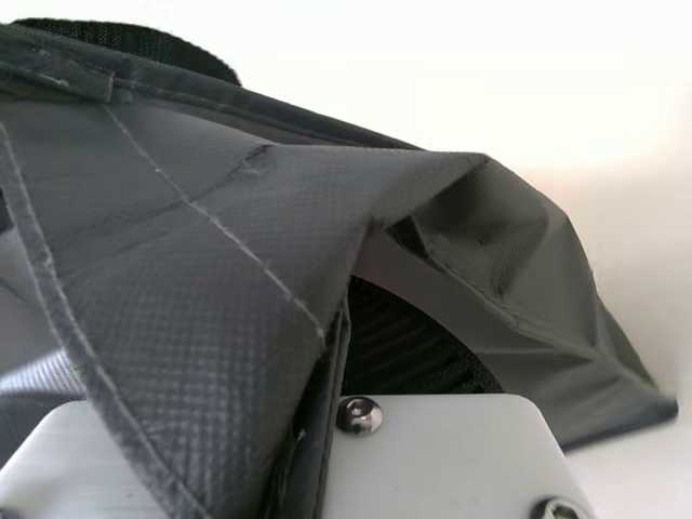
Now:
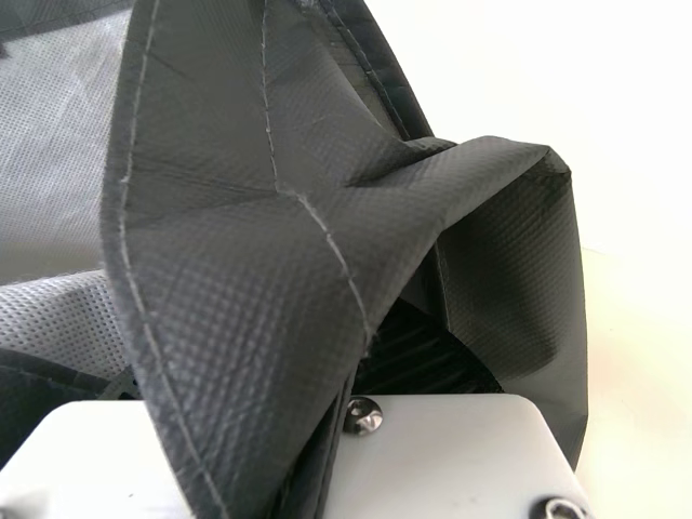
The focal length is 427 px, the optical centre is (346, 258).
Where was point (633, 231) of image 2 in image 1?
[614, 65]
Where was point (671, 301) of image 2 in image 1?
[668, 101]
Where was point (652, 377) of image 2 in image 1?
[670, 156]
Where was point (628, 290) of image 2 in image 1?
[632, 110]
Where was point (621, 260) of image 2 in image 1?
[618, 93]
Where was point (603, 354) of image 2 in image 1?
[627, 159]
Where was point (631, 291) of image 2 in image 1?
[634, 109]
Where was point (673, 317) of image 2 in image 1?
[673, 111]
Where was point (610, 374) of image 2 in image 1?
[637, 170]
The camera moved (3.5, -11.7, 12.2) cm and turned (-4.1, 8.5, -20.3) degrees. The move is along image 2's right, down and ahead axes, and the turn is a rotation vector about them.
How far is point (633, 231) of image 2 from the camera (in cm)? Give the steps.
Match in image 1: (614, 65)
Lens distortion: small
With the camera's turn undone = (614, 65) rotated by (4.1, -8.5, 20.3) degrees = (590, 136)
Parallax in y = 136 - 231 = -95 px
Pixels from centre = 136 - 258 = -122 px
Depth = (focal length * move down - pixels from centre * move ahead) / parallax = (427 * (-11.7) - (-122) * 12.2) / (-95) = (-4995.9 - (-1488.4)) / (-95) = -3507.5 / (-95) = 36.9 cm
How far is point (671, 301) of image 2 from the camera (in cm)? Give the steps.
Match in image 1: (668, 101)
Lens distortion: small
With the camera's turn undone = (668, 101) rotated by (4.1, -8.5, 20.3) degrees = (619, 186)
Parallax in y = 186 - 301 = -115 px
Pixels from centre = 186 - 258 = -72 px
Depth = (focal length * move down - pixels from centre * move ahead) / parallax = (427 * (-11.7) - (-72) * 12.2) / (-115) = (-4995.9 - (-878.4)) / (-115) = -4117.5 / (-115) = 35.8 cm
